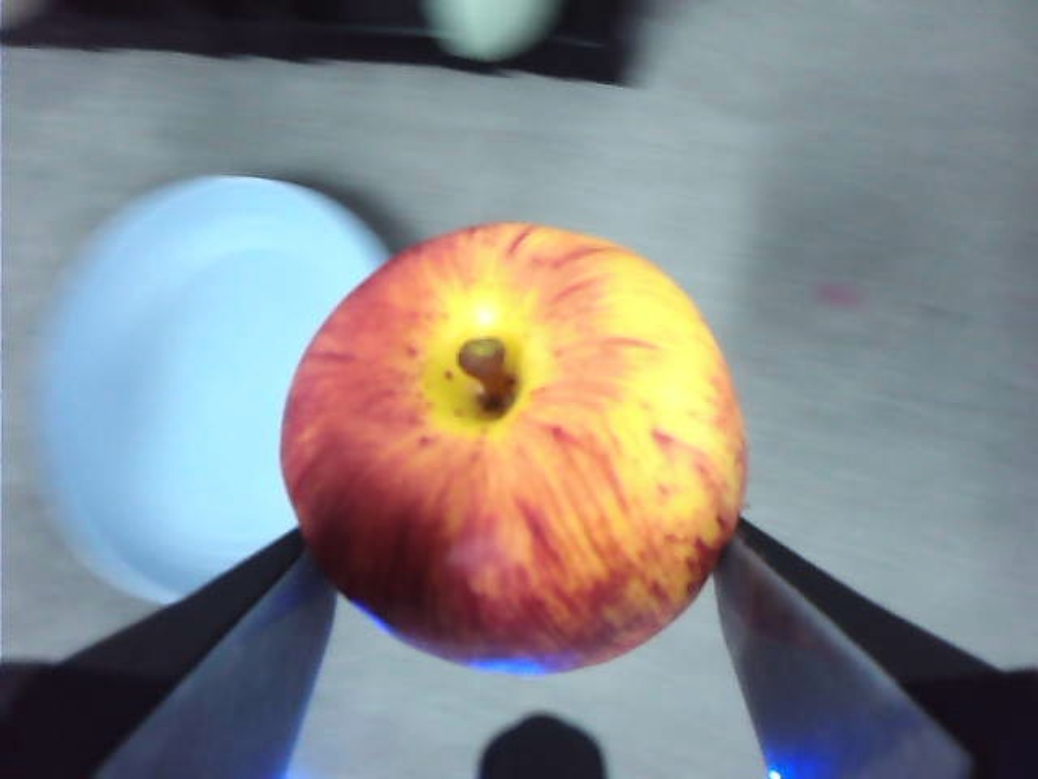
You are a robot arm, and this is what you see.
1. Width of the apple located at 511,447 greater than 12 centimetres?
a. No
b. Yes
a.
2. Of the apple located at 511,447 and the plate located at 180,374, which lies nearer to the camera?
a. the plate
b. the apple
b.
